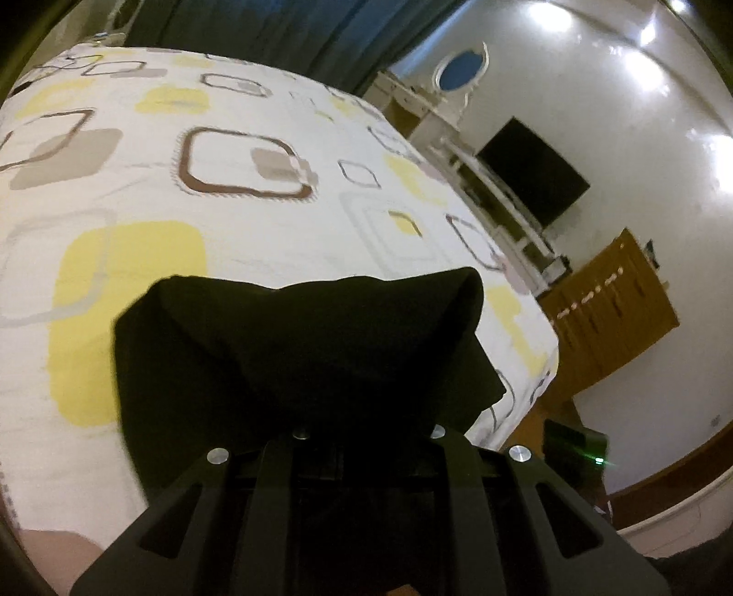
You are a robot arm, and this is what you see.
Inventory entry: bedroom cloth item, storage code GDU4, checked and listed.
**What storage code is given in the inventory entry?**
The storage code given is GDU4.

**Looking at this photo, what's the depth of the bed seen at 229,151? Answer in meters. Answer in a sentence.**
The bed seen at 229,151 appears at a camera distance of 0.39 metres.

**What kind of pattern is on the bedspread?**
It has a pattern of rounded squares and rectangles, some filled in and some only outlined.

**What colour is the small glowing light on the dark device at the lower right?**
Green

**Depth estimate for the point at 607,367, please. Answer in meters. Answer in a sentence.**
The camera sees the point at 607,367 at a depth of 1.21 metres.

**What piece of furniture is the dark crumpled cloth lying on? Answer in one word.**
Bed

**Estimate the distance from the camera to the point at 248,162. Answer in meters. Answer in a sentence.**
The photo places the point at 248,162 at a depth of 0.40 metres.

